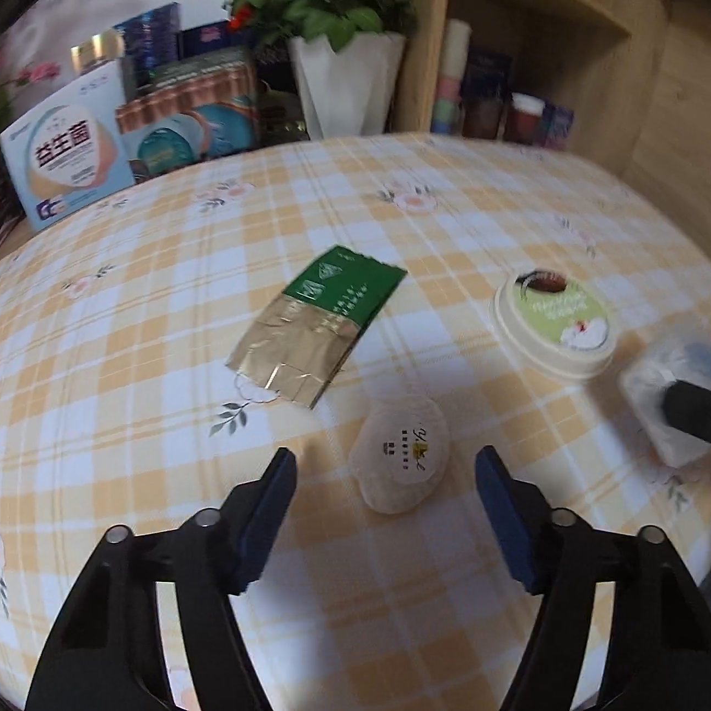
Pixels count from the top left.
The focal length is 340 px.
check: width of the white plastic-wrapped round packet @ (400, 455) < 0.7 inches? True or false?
false
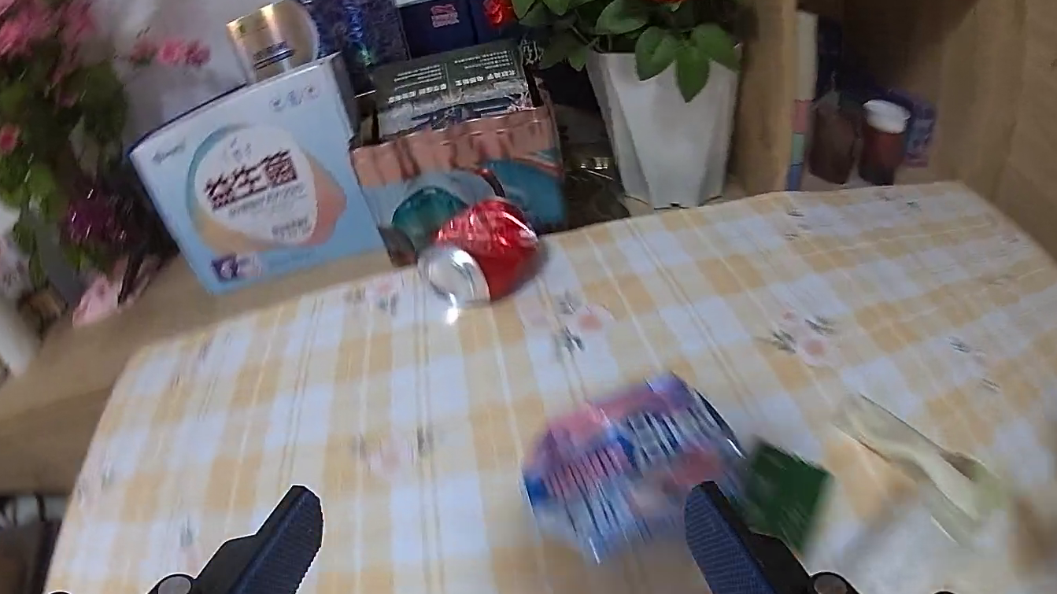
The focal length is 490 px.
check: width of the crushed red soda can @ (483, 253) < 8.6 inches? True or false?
true
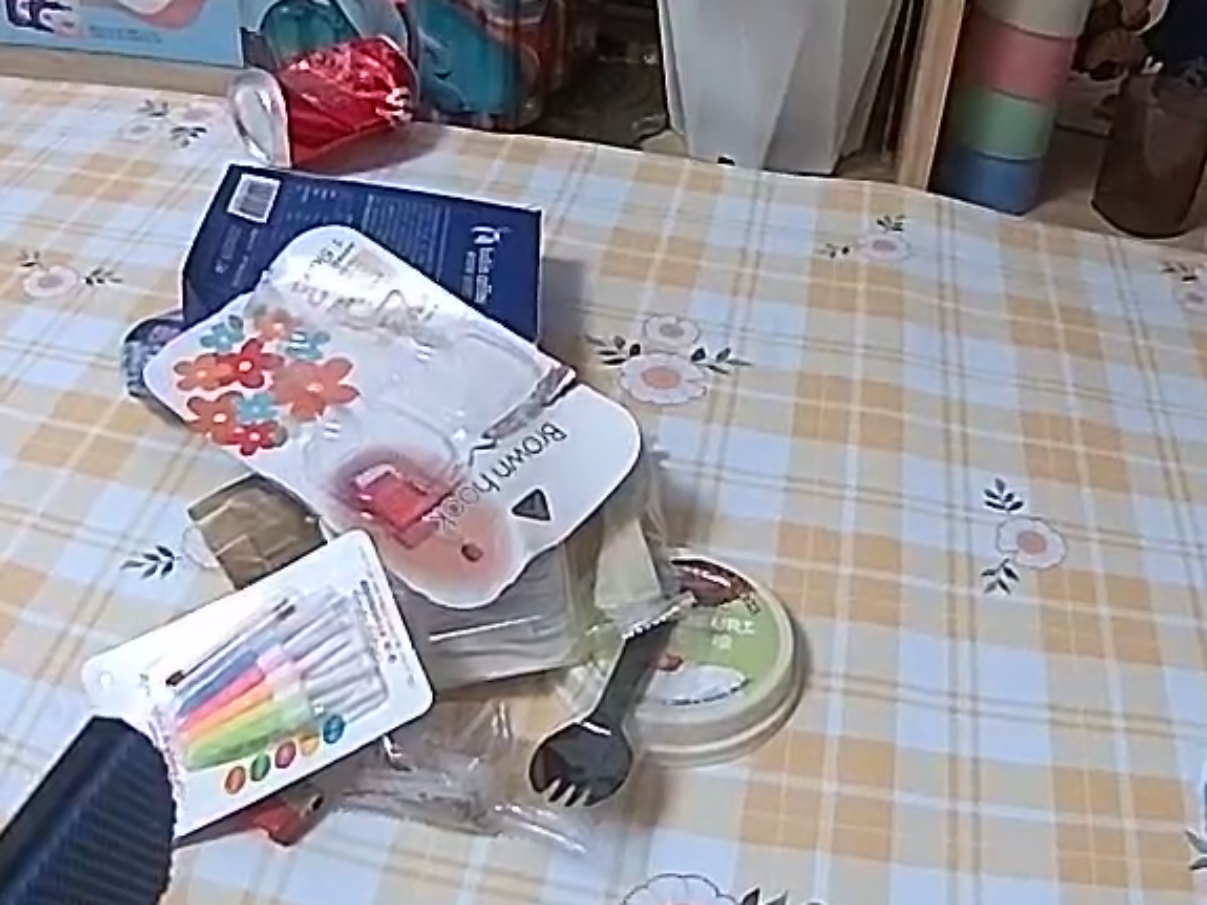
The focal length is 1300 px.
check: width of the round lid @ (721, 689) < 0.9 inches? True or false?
false
